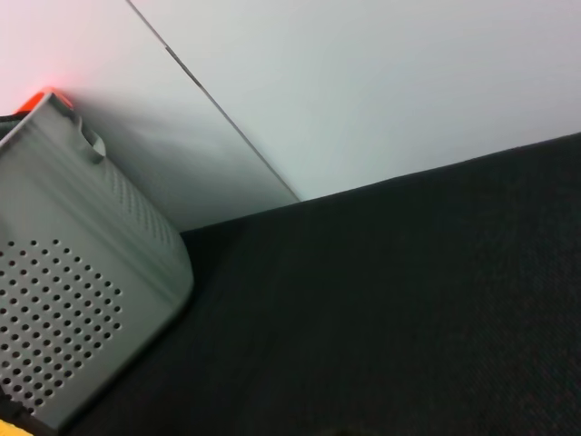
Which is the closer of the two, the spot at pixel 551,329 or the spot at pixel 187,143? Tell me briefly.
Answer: The spot at pixel 551,329 is the nearer one.
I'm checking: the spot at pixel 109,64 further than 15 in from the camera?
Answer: Yes
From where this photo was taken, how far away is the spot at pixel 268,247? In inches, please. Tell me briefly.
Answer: Close to 19.0 in.
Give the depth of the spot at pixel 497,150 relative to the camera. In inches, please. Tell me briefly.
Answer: I'd say 17.5 in.
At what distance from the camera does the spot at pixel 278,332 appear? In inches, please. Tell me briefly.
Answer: Estimated at 15.3 in.
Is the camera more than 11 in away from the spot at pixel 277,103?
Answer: Yes
